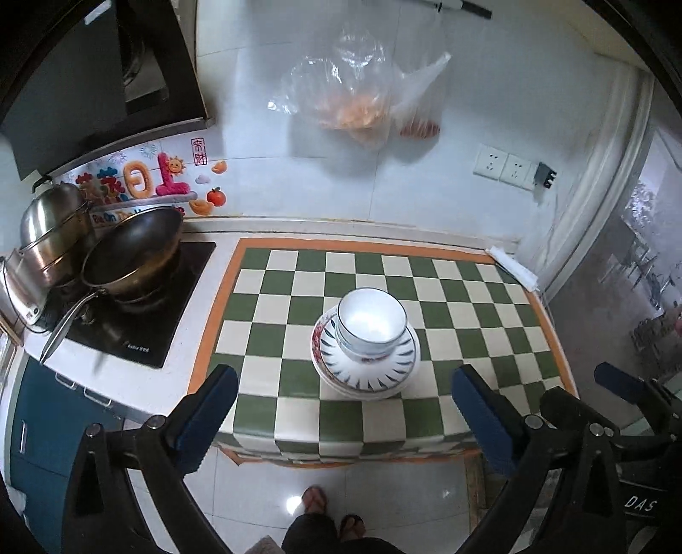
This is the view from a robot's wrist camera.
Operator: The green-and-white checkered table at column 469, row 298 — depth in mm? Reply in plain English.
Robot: About 640 mm.
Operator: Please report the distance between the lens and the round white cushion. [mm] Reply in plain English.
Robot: The camera can't see the round white cushion from here.
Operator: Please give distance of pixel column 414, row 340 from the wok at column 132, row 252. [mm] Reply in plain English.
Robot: They're about 765 mm apart.
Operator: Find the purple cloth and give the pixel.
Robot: This photo doesn't show any purple cloth.
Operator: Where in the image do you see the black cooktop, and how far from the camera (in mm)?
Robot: column 141, row 333, 475 mm
